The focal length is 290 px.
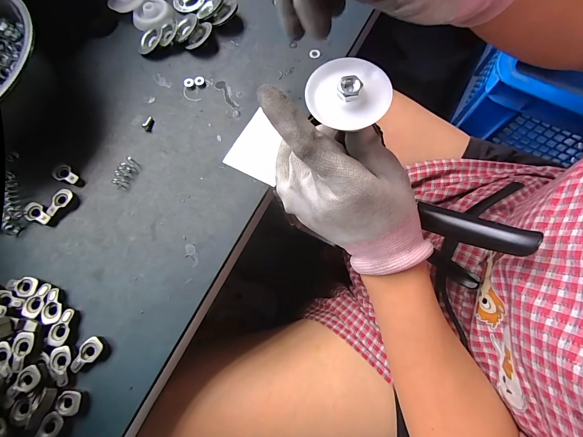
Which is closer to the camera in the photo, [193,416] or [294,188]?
[294,188]

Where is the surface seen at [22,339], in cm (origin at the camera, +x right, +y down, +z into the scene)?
(-21.7, 9.8, 23.8)

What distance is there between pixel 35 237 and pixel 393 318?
12.97 inches

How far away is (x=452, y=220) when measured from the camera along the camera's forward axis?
219 millimetres

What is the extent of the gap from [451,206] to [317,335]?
22.2cm

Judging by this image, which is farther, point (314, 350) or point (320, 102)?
point (314, 350)

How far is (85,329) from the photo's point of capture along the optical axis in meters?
0.25

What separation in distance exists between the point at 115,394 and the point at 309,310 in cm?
24.4

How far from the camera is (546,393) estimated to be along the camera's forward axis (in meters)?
0.18

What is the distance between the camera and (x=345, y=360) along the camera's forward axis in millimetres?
328

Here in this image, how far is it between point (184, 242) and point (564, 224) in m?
0.29

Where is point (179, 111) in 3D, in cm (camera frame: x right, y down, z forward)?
(-12.0, -11.5, 31.7)

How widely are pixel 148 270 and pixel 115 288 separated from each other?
0.03 metres

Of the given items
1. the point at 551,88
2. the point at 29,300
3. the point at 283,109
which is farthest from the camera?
the point at 551,88

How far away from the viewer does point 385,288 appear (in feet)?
0.74

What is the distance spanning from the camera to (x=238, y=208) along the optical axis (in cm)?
28.5

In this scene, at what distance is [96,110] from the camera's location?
32.4 cm

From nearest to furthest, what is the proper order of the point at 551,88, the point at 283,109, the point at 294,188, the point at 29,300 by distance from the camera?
the point at 283,109 < the point at 294,188 < the point at 29,300 < the point at 551,88

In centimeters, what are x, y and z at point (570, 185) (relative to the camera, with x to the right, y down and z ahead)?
(19.5, -2.3, 20.6)

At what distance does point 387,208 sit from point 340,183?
3.7 centimetres

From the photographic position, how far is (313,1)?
0.16m

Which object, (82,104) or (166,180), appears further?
(82,104)

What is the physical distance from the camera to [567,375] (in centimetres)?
16.2
